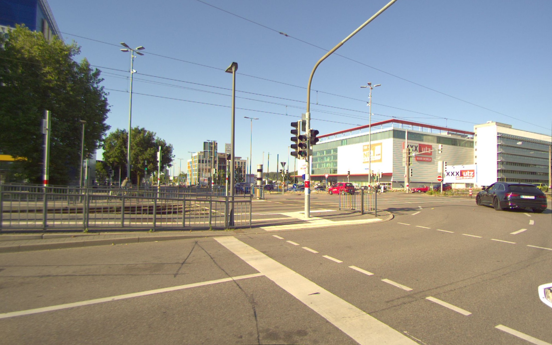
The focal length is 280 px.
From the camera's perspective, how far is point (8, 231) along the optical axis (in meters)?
5.75

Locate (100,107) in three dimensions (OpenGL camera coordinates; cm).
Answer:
(-2034, 731, -3240)

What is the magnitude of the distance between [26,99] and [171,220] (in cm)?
3030

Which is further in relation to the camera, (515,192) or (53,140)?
(53,140)

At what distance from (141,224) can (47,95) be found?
33.7m

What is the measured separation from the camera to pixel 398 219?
33.9ft

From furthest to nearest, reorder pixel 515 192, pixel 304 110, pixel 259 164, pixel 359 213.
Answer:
1. pixel 259 164
2. pixel 515 192
3. pixel 359 213
4. pixel 304 110

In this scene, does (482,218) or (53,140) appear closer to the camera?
(482,218)

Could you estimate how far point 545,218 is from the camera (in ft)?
36.0

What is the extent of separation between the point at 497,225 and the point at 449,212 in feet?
11.1

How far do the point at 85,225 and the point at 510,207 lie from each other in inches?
729

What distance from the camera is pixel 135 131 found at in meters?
51.9

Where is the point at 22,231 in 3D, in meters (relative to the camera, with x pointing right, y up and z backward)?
(-5.32, -1.13, -5.89)

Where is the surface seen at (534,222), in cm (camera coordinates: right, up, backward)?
(893, -161, -987)

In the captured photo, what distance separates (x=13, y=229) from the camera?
5.97 meters

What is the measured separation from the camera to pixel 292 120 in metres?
10.7

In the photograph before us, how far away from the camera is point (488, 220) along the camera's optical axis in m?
10.2

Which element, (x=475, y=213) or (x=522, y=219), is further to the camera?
(x=475, y=213)

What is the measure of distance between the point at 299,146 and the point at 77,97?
2905cm

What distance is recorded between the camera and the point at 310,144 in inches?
412

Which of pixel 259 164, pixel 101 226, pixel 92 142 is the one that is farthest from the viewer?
pixel 92 142

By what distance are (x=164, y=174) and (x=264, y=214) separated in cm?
2578

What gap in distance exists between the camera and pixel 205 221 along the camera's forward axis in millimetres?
8591
